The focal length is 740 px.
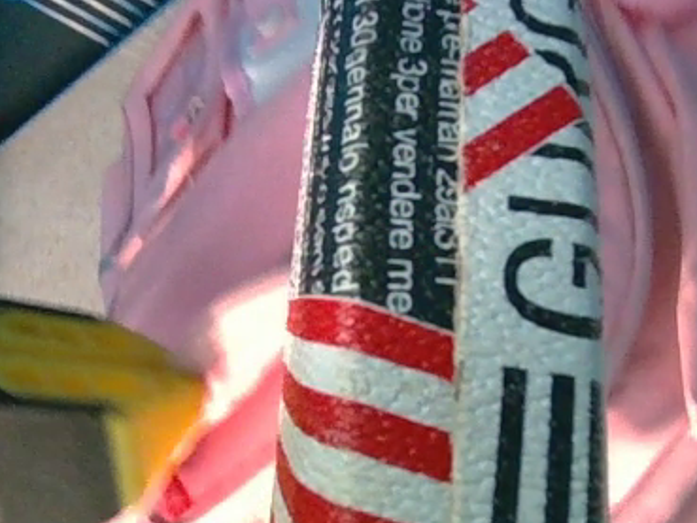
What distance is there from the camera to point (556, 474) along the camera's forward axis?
58mm

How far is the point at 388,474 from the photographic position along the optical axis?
2.33 inches

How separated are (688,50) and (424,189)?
0.185 m

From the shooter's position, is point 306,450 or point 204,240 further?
point 204,240

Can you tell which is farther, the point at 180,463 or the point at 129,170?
the point at 129,170

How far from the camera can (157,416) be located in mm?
204

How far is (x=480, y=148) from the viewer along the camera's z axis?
2.60 inches

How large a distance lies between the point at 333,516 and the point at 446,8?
4.7cm

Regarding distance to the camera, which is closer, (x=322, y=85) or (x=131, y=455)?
(x=322, y=85)

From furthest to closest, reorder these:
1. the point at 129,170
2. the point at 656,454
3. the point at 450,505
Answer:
the point at 129,170 > the point at 656,454 > the point at 450,505

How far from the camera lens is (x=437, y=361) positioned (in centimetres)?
6.1

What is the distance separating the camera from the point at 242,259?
285 millimetres

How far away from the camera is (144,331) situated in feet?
1.048

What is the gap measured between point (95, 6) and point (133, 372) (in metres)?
0.538

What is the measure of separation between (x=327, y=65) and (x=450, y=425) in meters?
0.037

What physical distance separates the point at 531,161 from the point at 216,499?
215 mm

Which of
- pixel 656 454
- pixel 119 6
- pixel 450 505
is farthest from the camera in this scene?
pixel 119 6

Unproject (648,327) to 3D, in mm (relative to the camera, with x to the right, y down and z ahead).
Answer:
(81, 18, 193)

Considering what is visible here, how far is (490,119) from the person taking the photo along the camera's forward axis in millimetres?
67

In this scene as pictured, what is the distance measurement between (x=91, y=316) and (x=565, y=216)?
19.7 centimetres

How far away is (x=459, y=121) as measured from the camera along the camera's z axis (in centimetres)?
6.7

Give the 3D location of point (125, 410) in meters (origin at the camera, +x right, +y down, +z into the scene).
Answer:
(-0.057, 0.039, 0.195)

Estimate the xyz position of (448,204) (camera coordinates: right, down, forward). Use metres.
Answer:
(0.009, -0.005, 0.065)
